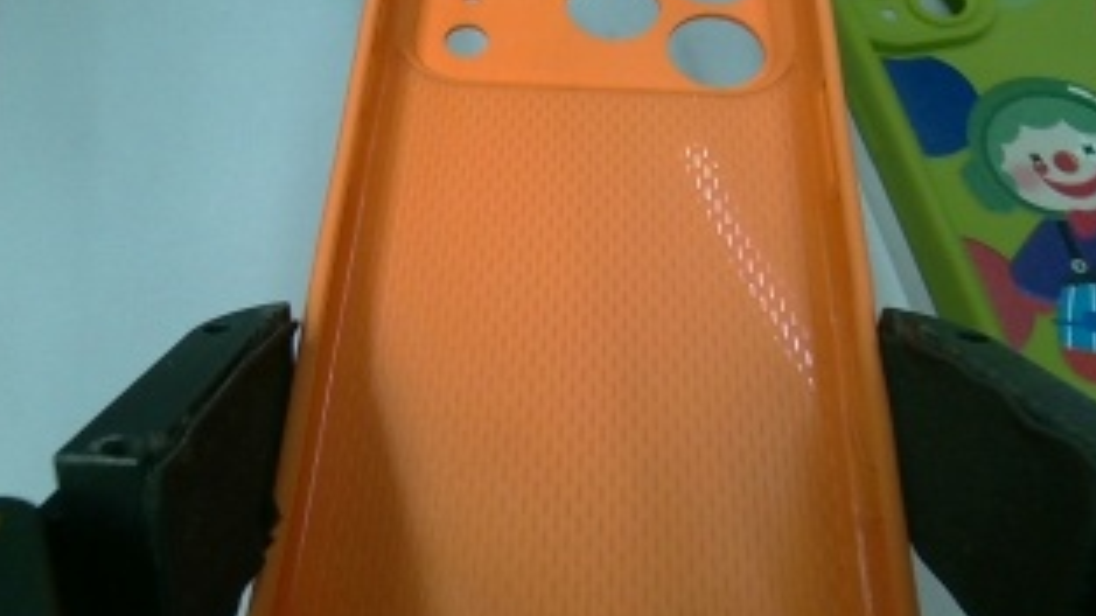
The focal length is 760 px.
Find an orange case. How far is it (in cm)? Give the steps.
Pixel: (590, 495)
Opposite edges: (313, 290), (870, 290)
Size in the image = 870 - 313 = 557 px
Actual size ≈ 6.4 cm
Distance from the camera = focal length * actual size / size in the image = 760 * 6.4 / 557 = 8.7 cm
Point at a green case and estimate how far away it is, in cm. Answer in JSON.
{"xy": [1052, 159], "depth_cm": 17.5}
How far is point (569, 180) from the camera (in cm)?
10.1
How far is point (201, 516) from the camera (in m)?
0.064
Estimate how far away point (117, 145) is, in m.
0.191
